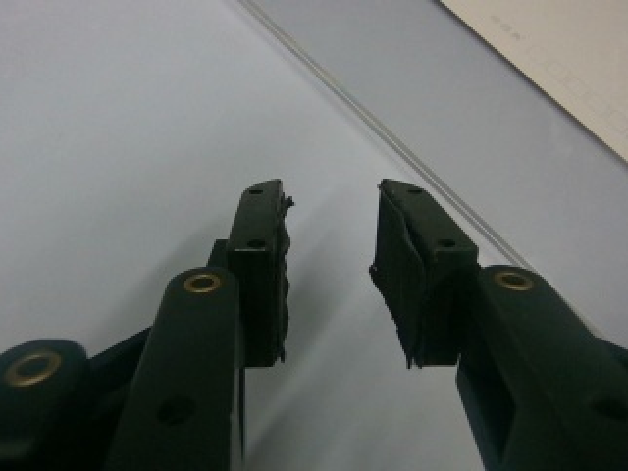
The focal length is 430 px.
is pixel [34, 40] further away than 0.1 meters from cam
Yes
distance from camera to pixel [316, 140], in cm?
~14.6 centimeters
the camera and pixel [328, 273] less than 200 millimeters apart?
Yes
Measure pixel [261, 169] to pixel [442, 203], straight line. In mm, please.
~62 millimeters
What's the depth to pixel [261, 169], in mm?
~137 millimeters
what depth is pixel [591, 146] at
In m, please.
~0.169 meters
